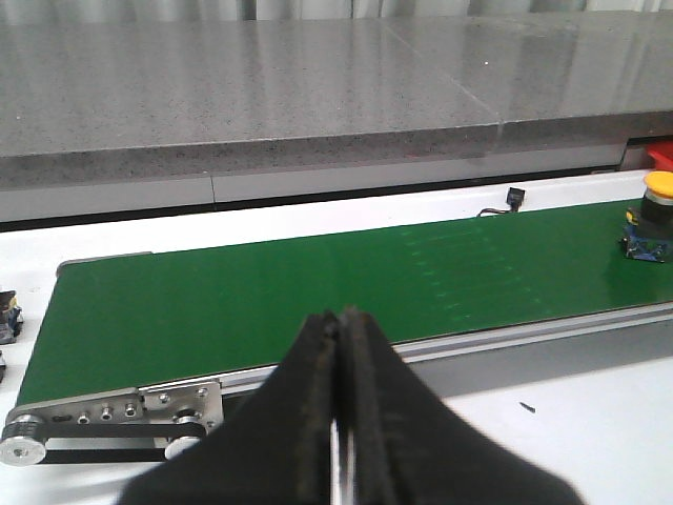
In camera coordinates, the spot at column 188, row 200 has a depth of 65 cm.
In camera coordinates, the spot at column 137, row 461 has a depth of 35 cm.
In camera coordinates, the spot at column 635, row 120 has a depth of 71 cm.
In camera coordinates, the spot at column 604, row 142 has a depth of 72 cm.
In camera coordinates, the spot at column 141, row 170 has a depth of 60 cm.
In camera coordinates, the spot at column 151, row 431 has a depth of 33 cm.
